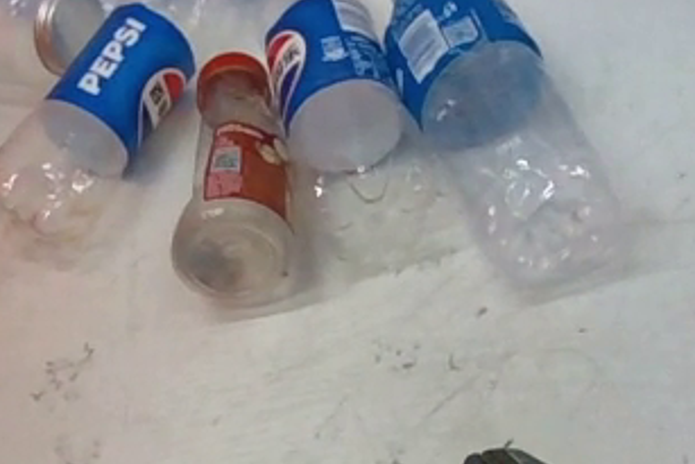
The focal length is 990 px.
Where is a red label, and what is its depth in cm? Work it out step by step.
Location: (245, 170)
Edges: (210, 158), (289, 177)
Span in the image = sqrt((289 - 210)**2 + (177 - 158)**2) = 81 px
Physical span ~ 3.8 cm
Distance = focal length * physical span / span in the image = 990 * 3.8 / 81 = 46.4 cm
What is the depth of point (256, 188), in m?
0.438
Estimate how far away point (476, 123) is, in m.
0.463
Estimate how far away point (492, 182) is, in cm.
46.7
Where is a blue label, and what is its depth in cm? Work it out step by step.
Location: (125, 80)
Edges: (88, 44), (174, 107)
Span in the image = sqrt((174 - 88)**2 + (107 - 44)**2) = 107 px
Physical span ~ 5.7 cm
Distance = focal length * physical span / span in the image = 990 * 5.7 / 107 = 52.7 cm
